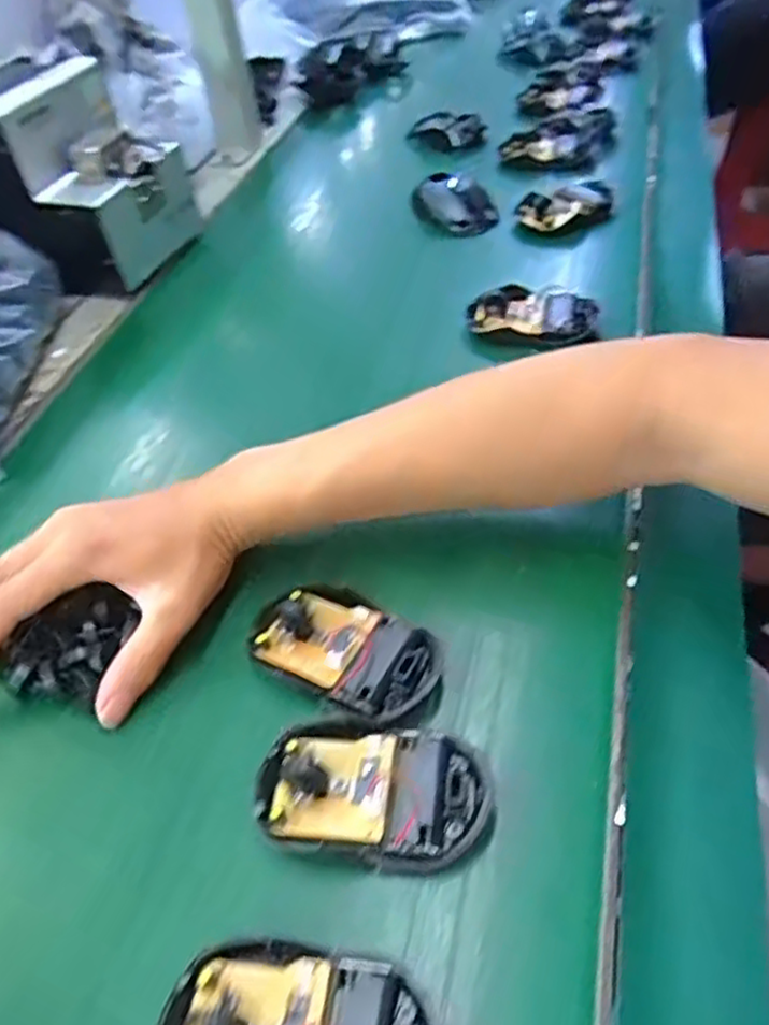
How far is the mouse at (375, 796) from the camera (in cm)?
32.4
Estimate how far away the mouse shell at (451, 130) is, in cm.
81.4
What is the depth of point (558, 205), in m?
0.65
